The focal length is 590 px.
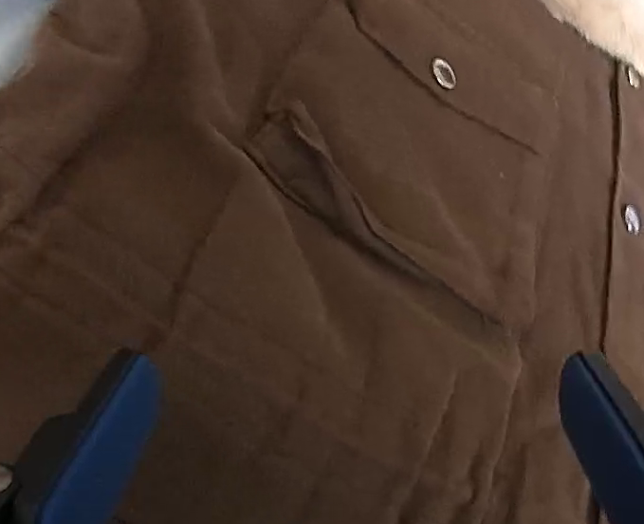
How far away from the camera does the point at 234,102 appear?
0.186 metres

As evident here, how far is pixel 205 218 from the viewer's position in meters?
0.168

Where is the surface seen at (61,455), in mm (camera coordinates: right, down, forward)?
(-37, 28, 73)

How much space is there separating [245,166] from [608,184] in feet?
0.599

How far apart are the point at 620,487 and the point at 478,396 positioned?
115 mm

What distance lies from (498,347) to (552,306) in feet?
0.114

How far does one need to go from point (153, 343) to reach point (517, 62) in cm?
21.6

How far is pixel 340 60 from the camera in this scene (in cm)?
21.6

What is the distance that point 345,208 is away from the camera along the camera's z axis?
7.46 inches

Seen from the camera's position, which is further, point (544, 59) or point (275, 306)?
point (544, 59)

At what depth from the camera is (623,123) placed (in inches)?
11.06

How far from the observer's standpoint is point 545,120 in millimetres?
253

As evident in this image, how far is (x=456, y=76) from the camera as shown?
240 mm

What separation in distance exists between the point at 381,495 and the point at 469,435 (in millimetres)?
39

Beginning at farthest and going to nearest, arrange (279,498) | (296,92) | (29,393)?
(296,92) > (279,498) > (29,393)

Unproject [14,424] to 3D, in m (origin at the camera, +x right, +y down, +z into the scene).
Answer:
(-0.074, 0.040, 0.122)

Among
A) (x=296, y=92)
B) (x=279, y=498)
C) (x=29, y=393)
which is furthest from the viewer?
(x=296, y=92)

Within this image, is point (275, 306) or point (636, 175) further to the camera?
point (636, 175)

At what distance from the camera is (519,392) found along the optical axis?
0.652 ft

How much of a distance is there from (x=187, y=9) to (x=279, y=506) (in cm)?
16.0

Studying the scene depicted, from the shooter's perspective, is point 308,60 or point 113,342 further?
point 308,60

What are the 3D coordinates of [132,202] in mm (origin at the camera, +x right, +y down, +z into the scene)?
(-54, -16, 158)

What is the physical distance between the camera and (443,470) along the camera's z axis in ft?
0.570
